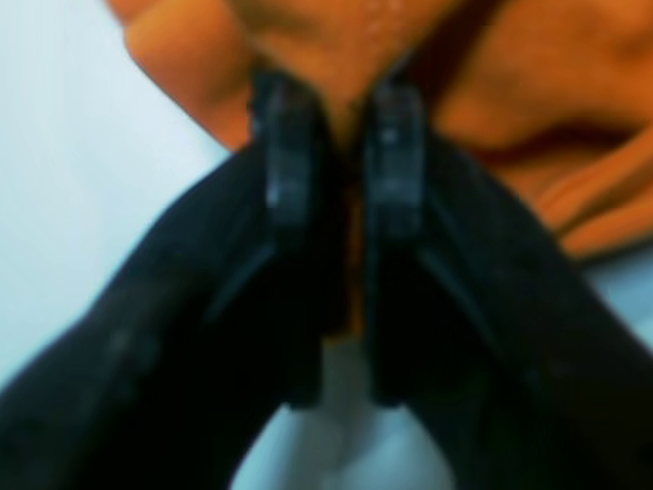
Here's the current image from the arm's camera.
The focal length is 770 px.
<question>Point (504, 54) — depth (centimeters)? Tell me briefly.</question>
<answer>Maybe 12.7 cm.</answer>
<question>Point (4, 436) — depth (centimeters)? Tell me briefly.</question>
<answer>Maybe 6.4 cm.</answer>
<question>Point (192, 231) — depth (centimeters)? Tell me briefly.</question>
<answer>Maybe 8.5 cm.</answer>
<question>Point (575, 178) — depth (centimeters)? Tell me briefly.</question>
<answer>Maybe 13.3 cm.</answer>
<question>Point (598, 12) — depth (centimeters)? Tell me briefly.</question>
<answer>Maybe 12.8 cm.</answer>
